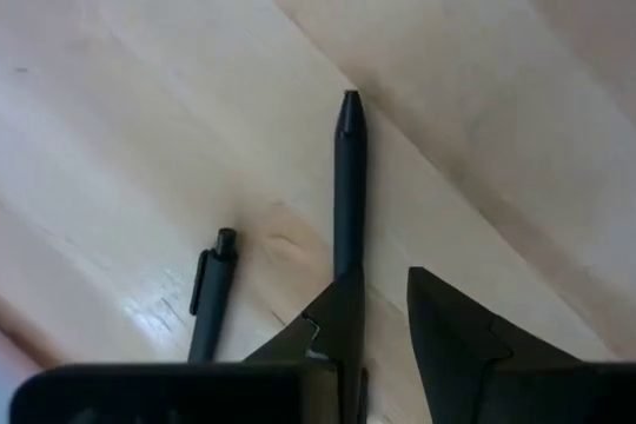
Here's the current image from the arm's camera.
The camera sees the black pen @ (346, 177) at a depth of 13 centimeters.
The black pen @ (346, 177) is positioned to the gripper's left.
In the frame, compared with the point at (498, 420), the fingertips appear higher.
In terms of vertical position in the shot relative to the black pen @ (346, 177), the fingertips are further down.
